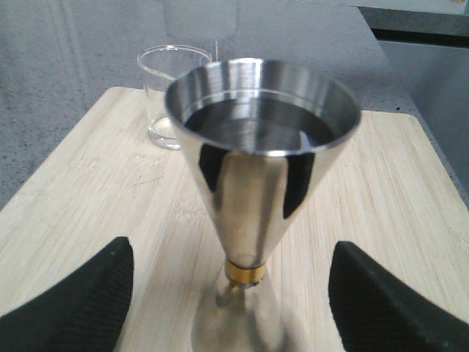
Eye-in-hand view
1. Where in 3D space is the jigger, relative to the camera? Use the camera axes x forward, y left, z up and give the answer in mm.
(108, -8, 10)
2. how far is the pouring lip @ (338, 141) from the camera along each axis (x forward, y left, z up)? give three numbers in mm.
(82, -23, 5)
